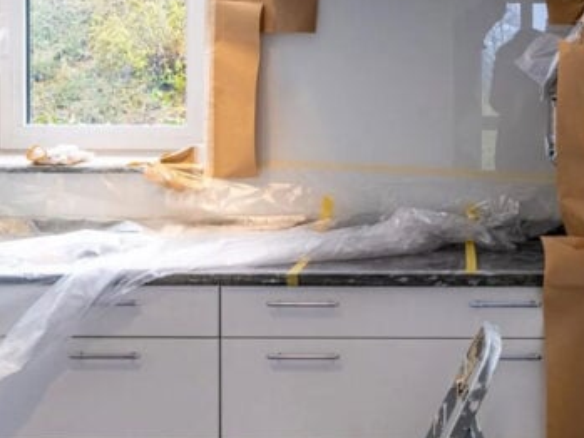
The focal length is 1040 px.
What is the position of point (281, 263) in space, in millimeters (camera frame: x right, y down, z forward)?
(-17, 103, 2566)

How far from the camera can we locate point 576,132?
2.40 meters

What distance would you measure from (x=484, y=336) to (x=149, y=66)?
1598 millimetres

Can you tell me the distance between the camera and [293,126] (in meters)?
3.01

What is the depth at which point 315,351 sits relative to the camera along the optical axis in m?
2.49

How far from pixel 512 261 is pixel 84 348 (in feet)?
3.34

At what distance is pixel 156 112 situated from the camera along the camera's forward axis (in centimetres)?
328

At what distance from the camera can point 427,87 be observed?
293 cm

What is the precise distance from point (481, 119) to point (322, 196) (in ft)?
1.65

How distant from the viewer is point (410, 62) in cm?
293

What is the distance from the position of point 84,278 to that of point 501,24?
128 centimetres

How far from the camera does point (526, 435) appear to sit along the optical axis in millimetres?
2418

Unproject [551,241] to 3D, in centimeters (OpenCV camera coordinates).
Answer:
(61, 6, 241)

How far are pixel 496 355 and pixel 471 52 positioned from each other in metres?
1.14

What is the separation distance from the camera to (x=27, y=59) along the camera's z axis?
333 cm

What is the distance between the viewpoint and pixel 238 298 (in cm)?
250

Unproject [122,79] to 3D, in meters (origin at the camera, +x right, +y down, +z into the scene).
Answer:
(-0.50, -0.43, 3.28)

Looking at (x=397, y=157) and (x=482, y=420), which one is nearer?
(x=482, y=420)

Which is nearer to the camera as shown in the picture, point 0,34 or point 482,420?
point 482,420

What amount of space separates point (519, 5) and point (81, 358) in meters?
1.45
